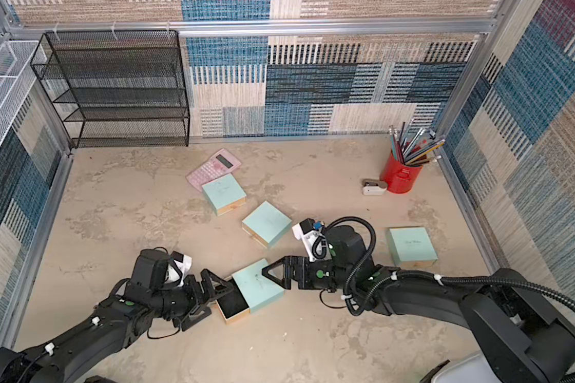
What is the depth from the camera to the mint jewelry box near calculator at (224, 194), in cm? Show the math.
True size: about 10.2 cm
Opposite edges: (207, 201), (241, 186)
Size in the image = sqrt((241 - 207)^2 + (201 - 186)^2) = 37 px
Focal length: about 390 px
Distance = focal length * true size / size in the image = 390 * 10.2 / 37 = 107.5 cm
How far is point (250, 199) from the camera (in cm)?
108.6
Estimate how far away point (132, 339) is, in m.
0.632
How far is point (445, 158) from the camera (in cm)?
123.8
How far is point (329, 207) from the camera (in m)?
1.075
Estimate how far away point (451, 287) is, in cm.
54.4
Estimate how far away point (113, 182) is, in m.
1.136
